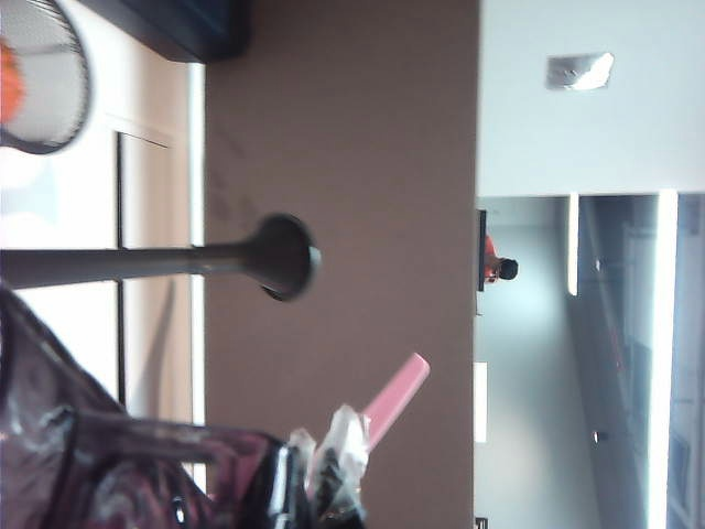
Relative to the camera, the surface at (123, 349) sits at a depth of 0.5 m.
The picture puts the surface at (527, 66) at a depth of 2.9 m.
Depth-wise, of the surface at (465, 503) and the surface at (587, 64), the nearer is the surface at (465, 503).
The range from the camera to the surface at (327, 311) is 0.6 m.
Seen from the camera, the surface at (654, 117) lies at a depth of 2.8 m.
